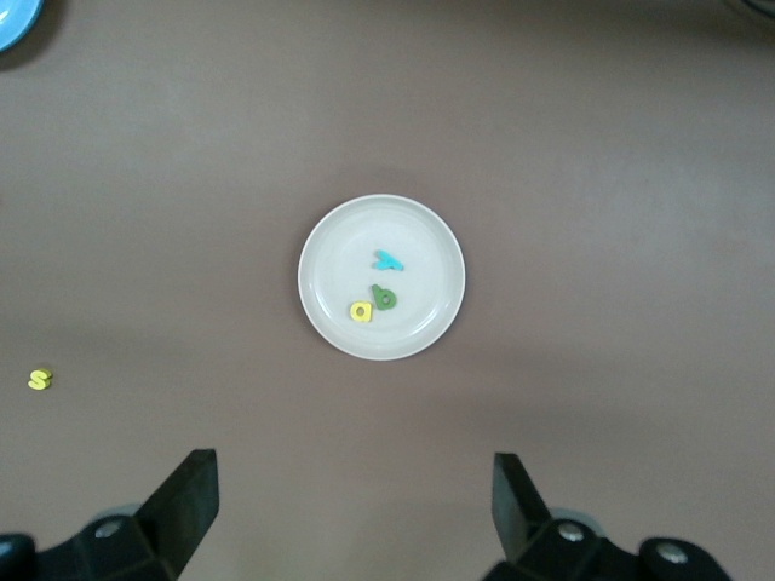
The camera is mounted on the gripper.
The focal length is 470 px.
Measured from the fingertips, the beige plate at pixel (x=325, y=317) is 41.4 centimetres away.
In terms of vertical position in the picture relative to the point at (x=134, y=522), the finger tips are further up.
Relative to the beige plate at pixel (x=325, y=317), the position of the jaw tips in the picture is lower.
